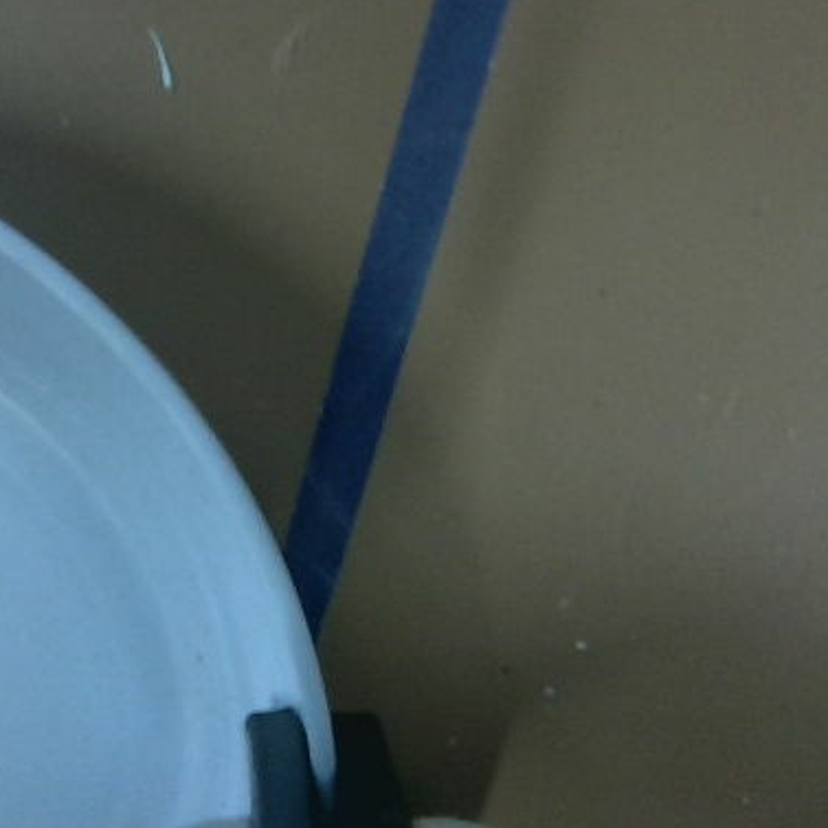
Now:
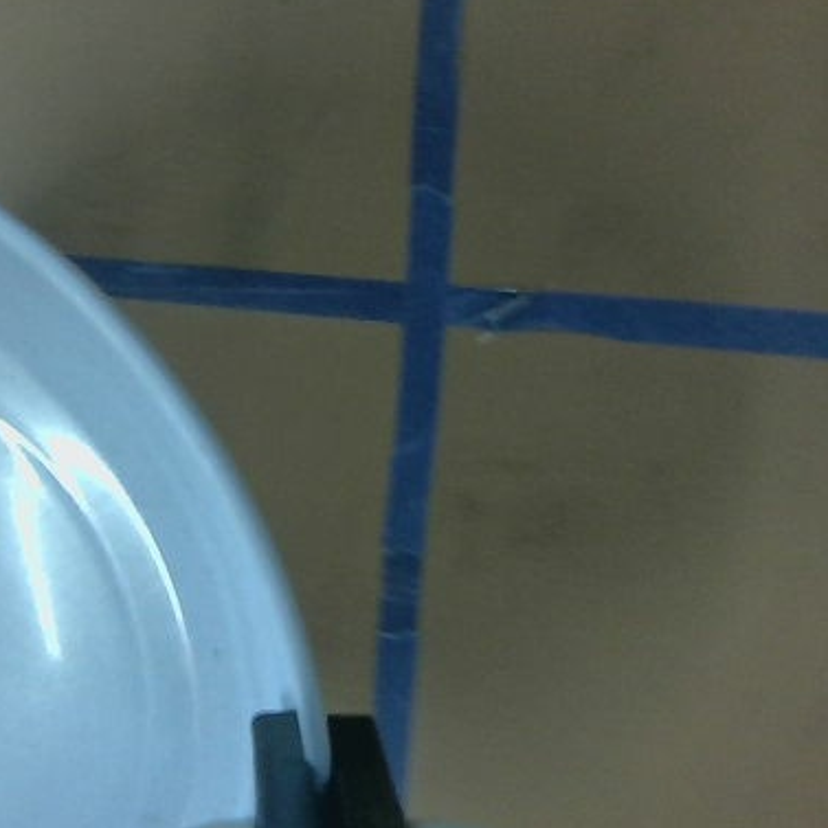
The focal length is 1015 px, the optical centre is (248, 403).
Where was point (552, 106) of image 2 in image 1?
out of view
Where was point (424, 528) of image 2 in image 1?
out of view
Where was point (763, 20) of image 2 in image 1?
out of view
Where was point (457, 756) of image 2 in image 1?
out of view
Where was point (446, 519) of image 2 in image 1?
out of view
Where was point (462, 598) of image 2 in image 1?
out of view
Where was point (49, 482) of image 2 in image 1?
moved
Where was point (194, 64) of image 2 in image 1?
out of view
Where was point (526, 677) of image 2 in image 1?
out of view
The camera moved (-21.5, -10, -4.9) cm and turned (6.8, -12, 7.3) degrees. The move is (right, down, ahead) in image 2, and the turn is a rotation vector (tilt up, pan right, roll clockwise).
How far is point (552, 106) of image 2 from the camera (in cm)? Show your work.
Same point in image 1: out of view, so can't triangulate
Depth ≈ 22.3 cm
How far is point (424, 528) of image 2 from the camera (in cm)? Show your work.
Same point in image 1: out of view, so can't triangulate
Depth ≈ 25.0 cm
